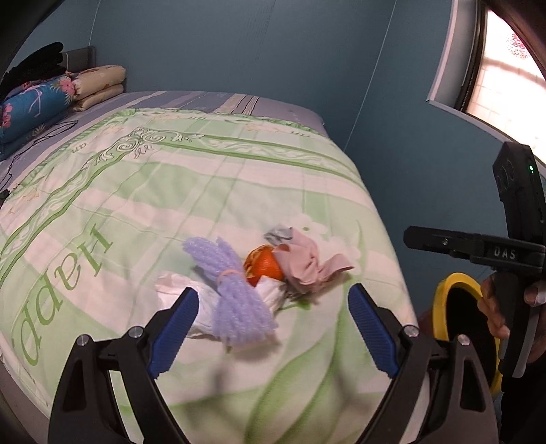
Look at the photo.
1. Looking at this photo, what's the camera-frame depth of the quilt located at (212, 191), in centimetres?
Its depth is about 34.8cm.
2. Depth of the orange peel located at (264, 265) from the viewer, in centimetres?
Somewhere near 20.3cm.
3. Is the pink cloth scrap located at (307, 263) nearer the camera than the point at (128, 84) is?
Yes
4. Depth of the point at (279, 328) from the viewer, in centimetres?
Maybe 19.7cm.
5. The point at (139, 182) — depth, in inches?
13.0in from the camera.
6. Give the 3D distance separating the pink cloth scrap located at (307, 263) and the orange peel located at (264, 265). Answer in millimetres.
Approximately 48mm.
